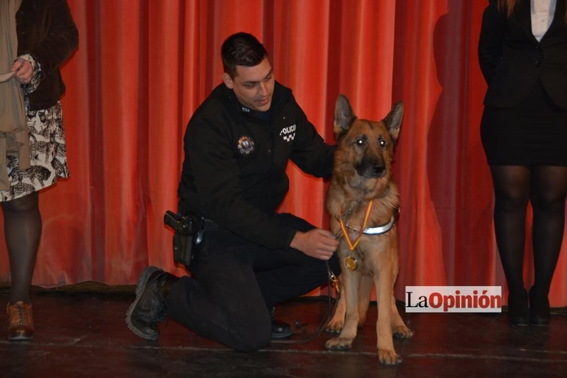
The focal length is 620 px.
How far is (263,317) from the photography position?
2.76m

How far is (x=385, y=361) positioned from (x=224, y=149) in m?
1.18

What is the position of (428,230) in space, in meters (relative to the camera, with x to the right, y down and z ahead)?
(0.92, 0.26, 3.92)

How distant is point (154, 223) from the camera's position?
416 centimetres

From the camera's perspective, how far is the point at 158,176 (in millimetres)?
4109

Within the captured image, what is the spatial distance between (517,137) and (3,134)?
2.61 meters

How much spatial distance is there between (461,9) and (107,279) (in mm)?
2899

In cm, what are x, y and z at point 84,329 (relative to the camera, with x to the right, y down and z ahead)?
(-106, 75, 329)

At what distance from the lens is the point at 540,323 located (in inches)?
135

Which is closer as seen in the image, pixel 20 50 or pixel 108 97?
pixel 20 50

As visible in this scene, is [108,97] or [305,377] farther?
[108,97]

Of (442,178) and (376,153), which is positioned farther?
(442,178)

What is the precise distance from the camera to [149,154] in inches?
164

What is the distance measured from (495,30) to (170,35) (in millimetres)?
2007

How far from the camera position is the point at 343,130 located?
9.83ft

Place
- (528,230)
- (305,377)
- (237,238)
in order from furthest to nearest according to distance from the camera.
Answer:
(528,230) > (237,238) > (305,377)

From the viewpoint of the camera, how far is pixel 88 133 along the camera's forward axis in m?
4.24

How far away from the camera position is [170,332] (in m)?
3.23

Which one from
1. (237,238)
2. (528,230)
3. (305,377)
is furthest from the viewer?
(528,230)

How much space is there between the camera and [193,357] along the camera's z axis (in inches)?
111

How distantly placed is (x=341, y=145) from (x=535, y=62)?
1223 millimetres

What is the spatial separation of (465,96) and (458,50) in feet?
0.95

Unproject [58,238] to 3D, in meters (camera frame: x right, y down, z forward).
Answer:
(-1.54, 0.34, 4.25)
